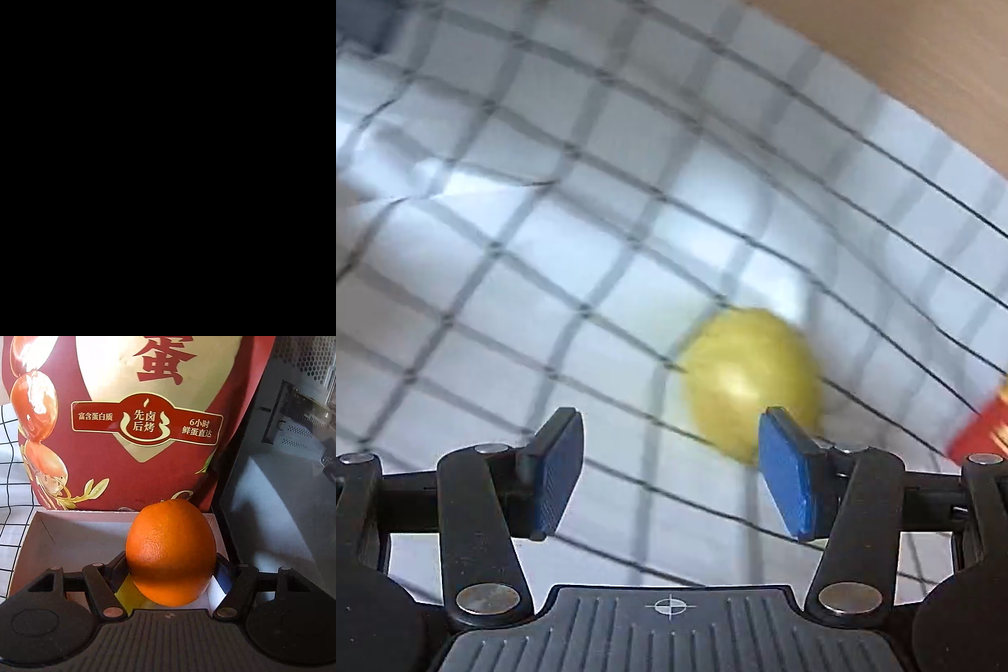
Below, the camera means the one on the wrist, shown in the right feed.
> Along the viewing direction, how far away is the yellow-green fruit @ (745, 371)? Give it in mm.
Approx. 239 millimeters
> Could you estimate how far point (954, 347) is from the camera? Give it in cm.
Approx. 37.5 centimeters
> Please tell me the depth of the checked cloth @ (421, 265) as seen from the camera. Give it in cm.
Approx. 23.6 centimeters
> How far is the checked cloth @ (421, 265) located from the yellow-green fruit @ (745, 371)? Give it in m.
Approx. 0.138 meters
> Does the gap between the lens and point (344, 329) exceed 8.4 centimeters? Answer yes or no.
Yes
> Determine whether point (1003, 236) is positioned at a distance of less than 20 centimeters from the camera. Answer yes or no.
No
